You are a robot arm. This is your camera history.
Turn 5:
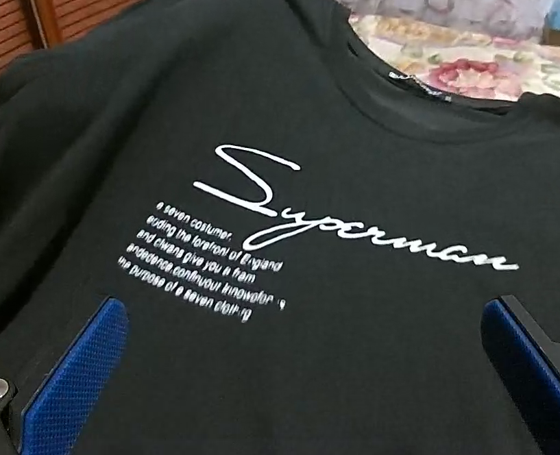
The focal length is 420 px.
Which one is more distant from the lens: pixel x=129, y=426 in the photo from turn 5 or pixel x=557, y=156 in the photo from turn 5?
Pixel x=557, y=156 in the photo from turn 5 is the farther one.

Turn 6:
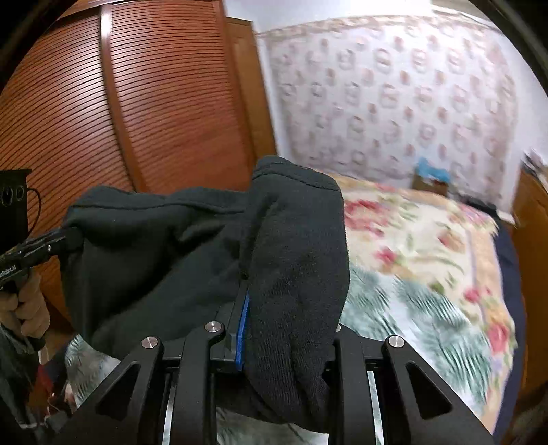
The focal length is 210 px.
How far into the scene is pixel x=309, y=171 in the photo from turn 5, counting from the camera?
32.3 centimetres from the camera.

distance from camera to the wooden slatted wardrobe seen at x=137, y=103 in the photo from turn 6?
Around 62.5 centimetres.

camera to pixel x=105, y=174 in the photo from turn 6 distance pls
63.4 centimetres from the camera.

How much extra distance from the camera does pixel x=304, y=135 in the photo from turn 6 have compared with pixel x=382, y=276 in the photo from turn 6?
Just about 138.1 centimetres.

